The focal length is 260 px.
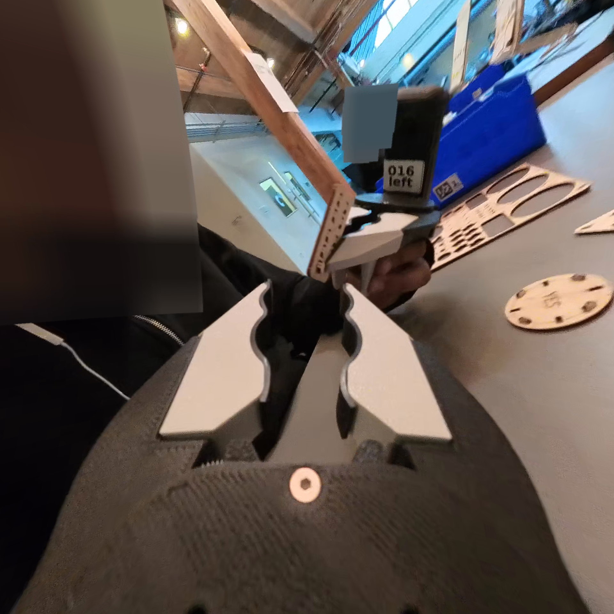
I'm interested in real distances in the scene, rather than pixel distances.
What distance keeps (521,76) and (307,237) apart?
4.65 metres

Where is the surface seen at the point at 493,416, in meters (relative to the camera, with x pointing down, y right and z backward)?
(0.062, 0.105, -0.145)

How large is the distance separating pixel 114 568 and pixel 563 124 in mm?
635

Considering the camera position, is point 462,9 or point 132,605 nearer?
point 132,605

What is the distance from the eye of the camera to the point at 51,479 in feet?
0.65

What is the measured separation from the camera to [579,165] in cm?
27.9

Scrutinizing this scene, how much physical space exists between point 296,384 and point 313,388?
3.9 cm

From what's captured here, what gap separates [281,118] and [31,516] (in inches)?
85.51

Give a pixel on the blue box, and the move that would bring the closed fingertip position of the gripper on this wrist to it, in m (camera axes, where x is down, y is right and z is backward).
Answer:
(491,126), offset (-0.257, 0.278, -0.234)

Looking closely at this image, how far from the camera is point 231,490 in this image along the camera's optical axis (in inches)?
1.93

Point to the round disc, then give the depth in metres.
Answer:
[558, 300], 0.169 metres

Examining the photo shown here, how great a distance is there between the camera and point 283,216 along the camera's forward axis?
4.66 meters

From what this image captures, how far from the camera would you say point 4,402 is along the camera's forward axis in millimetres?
196

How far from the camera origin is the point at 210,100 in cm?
410.2

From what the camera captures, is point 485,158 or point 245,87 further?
point 245,87

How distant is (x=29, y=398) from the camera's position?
205 mm

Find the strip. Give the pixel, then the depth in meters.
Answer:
(329, 232), 0.148 meters

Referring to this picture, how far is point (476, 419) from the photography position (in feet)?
0.22

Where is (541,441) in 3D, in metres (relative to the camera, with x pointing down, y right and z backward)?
(0.064, 0.111, -0.122)

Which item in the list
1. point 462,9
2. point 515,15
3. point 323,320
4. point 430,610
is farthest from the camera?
point 462,9
